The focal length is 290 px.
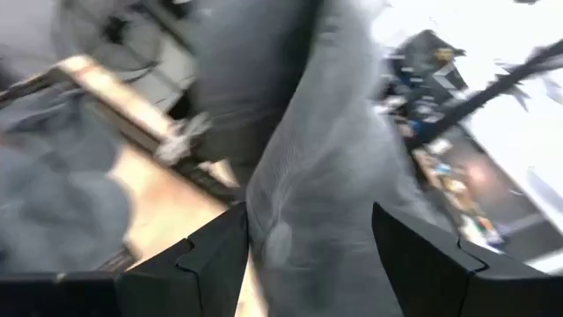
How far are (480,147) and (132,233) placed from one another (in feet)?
17.436

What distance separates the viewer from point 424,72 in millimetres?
4753

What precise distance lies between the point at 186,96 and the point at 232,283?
3.637 feet

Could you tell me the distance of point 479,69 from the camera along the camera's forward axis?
4.204 meters

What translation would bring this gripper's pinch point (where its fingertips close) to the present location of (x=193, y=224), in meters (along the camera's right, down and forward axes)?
(-0.244, 0.144, 0.633)

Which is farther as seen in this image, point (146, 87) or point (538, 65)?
point (146, 87)

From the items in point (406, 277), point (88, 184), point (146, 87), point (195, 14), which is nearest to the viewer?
point (406, 277)

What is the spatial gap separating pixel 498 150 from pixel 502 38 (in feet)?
5.539

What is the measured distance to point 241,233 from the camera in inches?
3.56

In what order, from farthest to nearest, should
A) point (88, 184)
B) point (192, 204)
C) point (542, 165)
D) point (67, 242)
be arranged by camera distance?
point (542, 165), point (192, 204), point (88, 184), point (67, 242)

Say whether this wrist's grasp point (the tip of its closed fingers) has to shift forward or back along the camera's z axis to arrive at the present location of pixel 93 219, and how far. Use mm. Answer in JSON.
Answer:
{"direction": "forward", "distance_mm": 248}

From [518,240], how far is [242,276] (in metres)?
5.612

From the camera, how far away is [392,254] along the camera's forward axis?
0.090 metres

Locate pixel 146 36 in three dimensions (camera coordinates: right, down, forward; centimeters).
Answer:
(-90.9, -82.7, 187.2)

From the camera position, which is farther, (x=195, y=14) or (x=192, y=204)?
(x=195, y=14)

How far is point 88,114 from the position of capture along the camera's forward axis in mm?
643

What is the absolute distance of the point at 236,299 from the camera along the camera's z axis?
0.290ft

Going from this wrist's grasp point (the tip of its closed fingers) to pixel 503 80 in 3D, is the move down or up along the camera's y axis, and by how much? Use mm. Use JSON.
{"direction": "up", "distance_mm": 196}

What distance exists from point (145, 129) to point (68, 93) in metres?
0.202

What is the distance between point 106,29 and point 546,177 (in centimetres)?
566.0

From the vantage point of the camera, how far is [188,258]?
6.4 cm

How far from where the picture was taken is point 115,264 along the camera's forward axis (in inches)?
16.44

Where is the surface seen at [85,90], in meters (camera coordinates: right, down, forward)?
(-0.458, -0.165, 0.653)

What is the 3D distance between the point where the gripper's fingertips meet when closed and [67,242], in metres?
0.317

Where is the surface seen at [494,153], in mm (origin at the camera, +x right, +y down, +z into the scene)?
(3384, -125, 4522)

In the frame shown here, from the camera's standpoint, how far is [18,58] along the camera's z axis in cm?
158.5

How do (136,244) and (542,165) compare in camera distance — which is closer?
(136,244)
